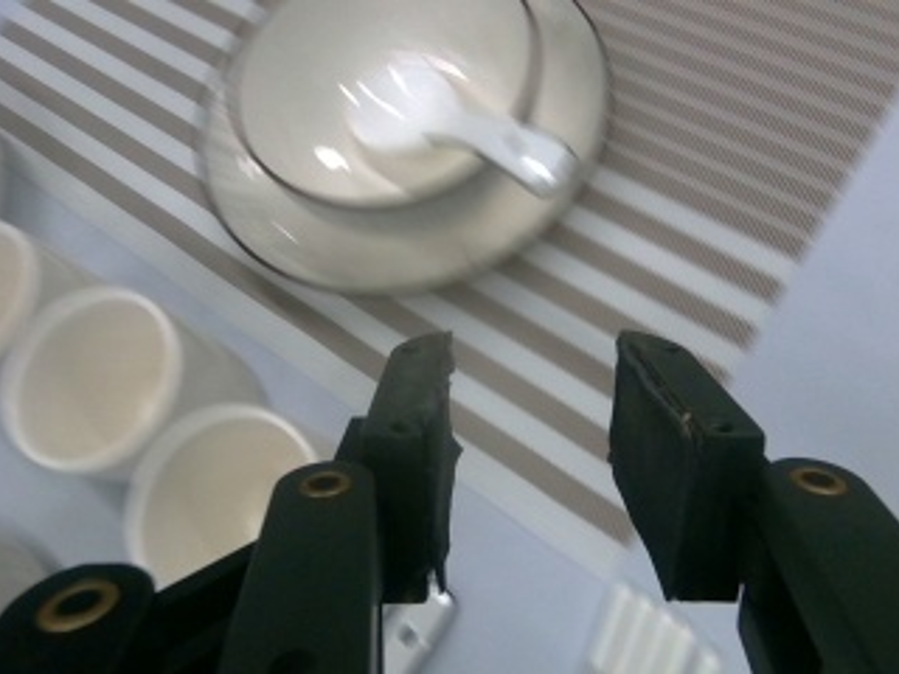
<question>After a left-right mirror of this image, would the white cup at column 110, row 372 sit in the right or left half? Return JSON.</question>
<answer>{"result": "right"}</answer>
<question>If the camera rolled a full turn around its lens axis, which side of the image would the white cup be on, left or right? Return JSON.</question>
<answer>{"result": "left"}</answer>
